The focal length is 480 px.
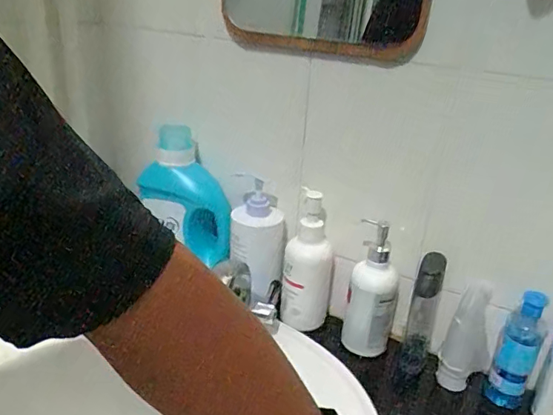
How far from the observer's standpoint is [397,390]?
65.9 centimetres

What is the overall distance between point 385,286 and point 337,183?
0.303m

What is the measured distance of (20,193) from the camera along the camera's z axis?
0.291 m

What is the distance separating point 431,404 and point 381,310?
0.464ft

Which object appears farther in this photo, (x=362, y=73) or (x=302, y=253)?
(x=302, y=253)

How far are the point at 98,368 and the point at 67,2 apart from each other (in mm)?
558

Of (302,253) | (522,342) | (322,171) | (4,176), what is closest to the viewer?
(4,176)

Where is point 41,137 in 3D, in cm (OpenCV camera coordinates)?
(-13.4, -4.0, 27.9)

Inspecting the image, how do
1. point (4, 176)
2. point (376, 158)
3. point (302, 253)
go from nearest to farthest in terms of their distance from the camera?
point (4, 176), point (302, 253), point (376, 158)

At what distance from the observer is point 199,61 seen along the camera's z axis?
2.529 ft

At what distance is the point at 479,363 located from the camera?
60.4 cm

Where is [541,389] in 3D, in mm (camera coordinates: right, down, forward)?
(334, 229, 585)

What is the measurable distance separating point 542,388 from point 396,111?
40.4 centimetres

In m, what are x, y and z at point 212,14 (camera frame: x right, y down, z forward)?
(-0.096, -0.292, 0.737)

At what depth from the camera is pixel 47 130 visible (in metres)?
0.276

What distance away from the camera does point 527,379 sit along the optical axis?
1.928 feet

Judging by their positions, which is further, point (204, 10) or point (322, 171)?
point (322, 171)

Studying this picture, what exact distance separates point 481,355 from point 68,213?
0.524 metres

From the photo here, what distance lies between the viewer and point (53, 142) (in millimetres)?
279

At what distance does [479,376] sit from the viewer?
0.615 meters

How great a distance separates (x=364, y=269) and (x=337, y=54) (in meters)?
0.286

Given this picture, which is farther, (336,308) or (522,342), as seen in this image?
(336,308)

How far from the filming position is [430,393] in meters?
0.647
